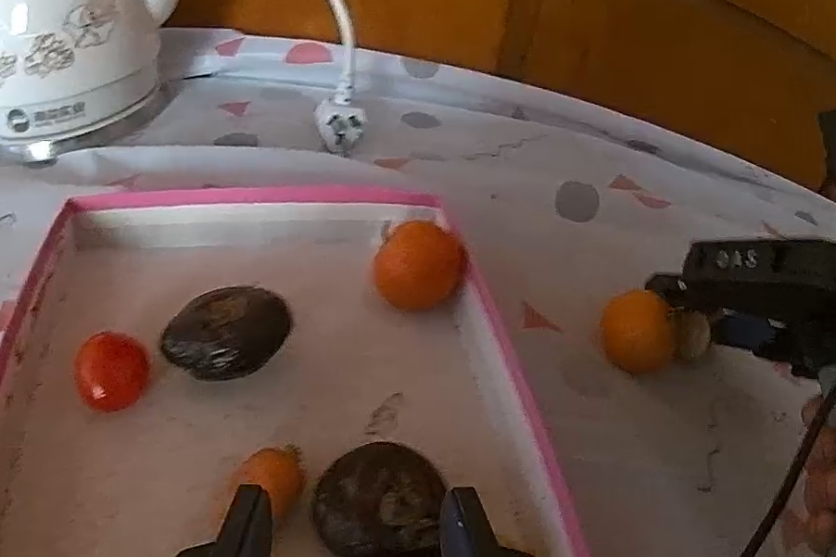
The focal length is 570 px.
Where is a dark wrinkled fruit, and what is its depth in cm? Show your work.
Pixel: (226, 334)
Edge pixels: (188, 371), (268, 291)
Size in the image = sqrt((268 - 188)^2 + (371 - 291)^2) = 113 px
True size ≈ 4.2 cm
Distance from the camera = focal length * true size / size in the image = 570 * 4.2 / 113 = 21.2 cm
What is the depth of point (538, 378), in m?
0.24
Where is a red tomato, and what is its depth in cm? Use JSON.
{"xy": [113, 367], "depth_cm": 18.8}
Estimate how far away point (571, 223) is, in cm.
33.1
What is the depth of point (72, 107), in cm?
31.5
